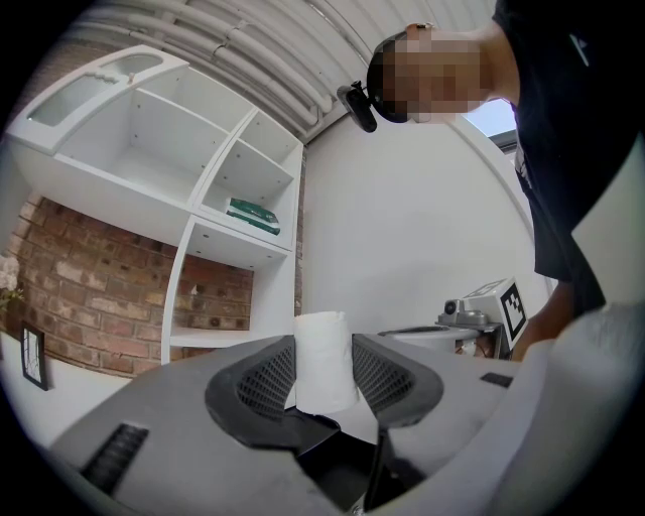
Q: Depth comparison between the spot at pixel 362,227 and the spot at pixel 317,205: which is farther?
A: spot at pixel 317,205
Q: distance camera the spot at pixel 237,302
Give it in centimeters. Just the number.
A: 57.3
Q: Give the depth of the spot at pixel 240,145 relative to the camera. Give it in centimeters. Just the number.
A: 41.8
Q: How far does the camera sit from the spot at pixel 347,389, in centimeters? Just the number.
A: 9.4
